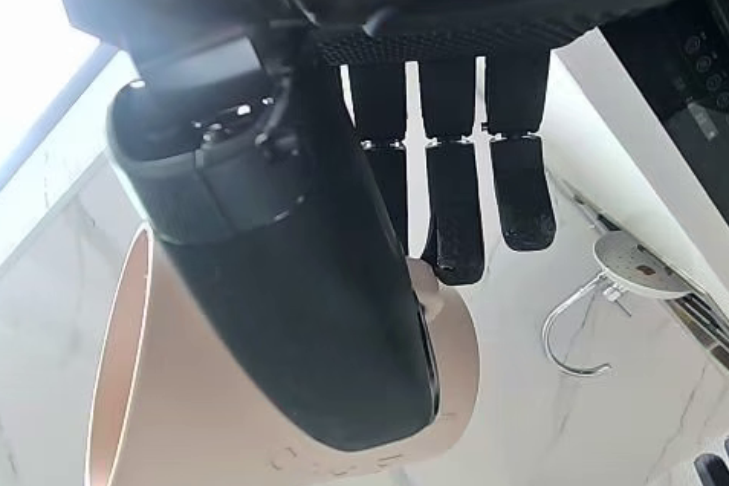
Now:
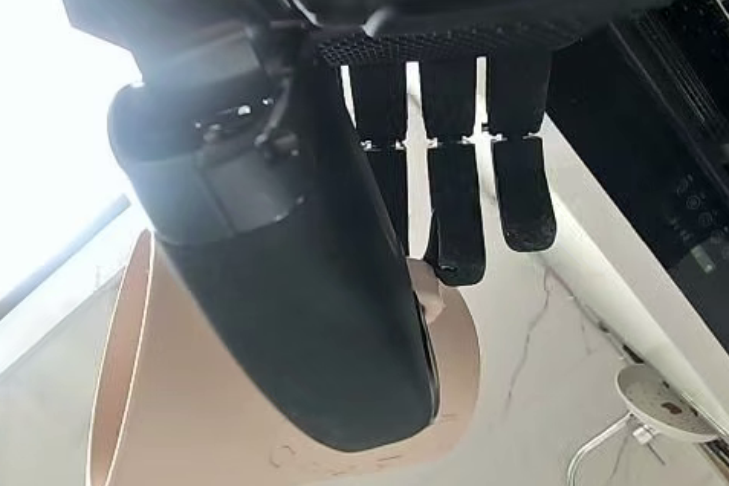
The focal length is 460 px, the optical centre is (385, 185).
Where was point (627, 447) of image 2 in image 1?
[594, 303]
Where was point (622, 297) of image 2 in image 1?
[618, 171]
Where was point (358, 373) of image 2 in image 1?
on the gripper
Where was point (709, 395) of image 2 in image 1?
[700, 259]
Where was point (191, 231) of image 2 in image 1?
on the gripper
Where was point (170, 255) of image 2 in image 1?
on the gripper
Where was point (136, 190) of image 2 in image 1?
on the gripper
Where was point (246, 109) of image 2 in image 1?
moved
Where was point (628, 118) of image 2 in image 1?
out of view
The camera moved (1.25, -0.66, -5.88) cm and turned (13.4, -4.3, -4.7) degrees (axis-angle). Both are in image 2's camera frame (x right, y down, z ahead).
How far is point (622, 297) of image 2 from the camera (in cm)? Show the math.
Same point in image 1: (618, 171)
Lens distortion: small
With the camera's turn undone = (618, 171) rotated by (-13.4, 4.3, 4.7) degrees = (666, 304)
Disparity in x = 666 - 622 = 44 px
Pixels from centre = 666 - 385 = 281 px
Depth = (focal length * move right - pixels from centre * move ahead) / disparity = (460 * 1.25 - 281 * (-5.88)) / 44 = (575 - (-1652.28)) / 44 = 2227.28 / 44 = 50.6 cm
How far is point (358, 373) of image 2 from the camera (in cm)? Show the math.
Same point in image 1: it moves with the camera, so can't triangulate
Depth ≈ 8.2 cm
